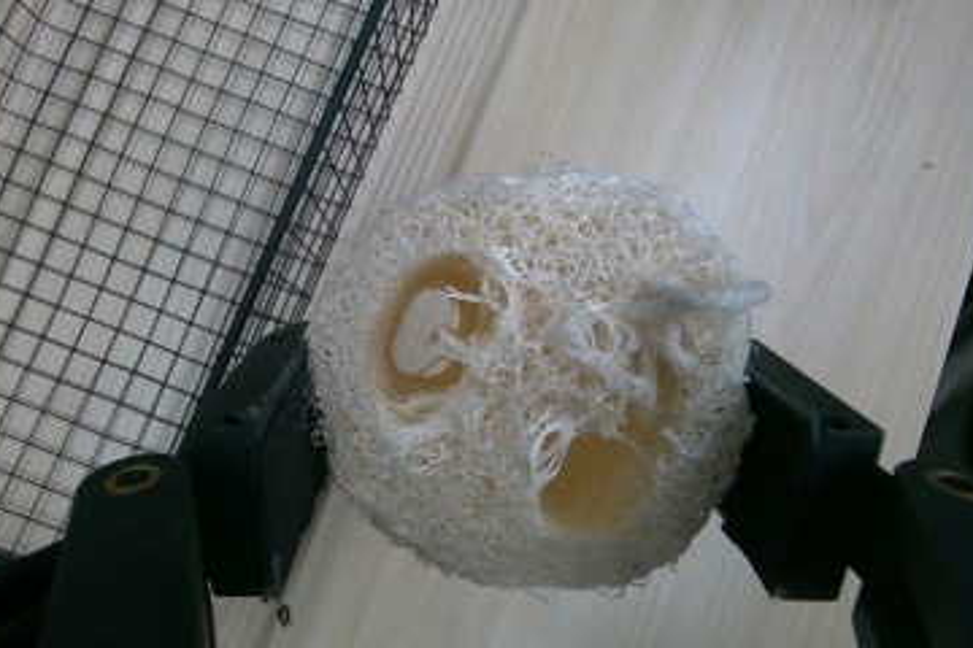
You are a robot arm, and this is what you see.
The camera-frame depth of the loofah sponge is 3 inches.
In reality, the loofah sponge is 2 inches wide.
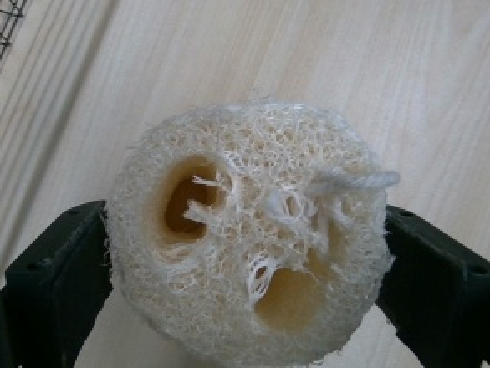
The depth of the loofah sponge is 3 inches.
